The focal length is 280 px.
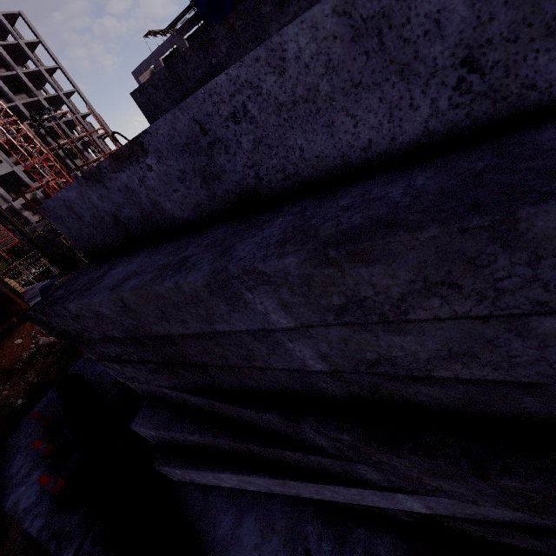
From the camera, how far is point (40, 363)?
24.4ft

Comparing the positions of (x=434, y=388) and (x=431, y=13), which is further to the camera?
(x=434, y=388)

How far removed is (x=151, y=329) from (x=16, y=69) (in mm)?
69985

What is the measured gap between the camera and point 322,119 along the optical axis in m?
0.97

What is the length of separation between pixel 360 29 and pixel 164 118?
83cm

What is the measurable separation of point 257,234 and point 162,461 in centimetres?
229

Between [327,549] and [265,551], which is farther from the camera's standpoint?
[265,551]

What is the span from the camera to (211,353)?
1.43 metres

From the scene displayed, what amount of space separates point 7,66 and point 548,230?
76090mm

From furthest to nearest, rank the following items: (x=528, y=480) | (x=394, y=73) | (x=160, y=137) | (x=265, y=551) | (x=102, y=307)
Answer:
(x=265, y=551), (x=102, y=307), (x=160, y=137), (x=528, y=480), (x=394, y=73)

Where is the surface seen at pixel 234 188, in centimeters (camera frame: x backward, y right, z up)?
(-130, -20, 42)

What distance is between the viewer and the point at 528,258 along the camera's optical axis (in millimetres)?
589

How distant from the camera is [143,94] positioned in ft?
9.34

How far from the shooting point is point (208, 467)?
6.86 ft

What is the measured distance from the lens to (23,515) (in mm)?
3760

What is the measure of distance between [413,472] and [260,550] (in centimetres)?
194

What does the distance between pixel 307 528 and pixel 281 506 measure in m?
0.28

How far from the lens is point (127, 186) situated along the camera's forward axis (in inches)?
61.4

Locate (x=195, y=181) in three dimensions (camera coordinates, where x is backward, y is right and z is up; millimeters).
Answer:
(-1356, -401, 473)

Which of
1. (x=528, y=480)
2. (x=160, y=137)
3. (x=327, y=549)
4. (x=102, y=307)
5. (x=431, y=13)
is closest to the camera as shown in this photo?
(x=431, y=13)

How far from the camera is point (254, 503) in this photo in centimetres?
259

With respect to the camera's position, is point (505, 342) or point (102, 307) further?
point (102, 307)

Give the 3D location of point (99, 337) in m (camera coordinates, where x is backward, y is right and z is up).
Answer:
(-1.75, -1.12, -0.37)
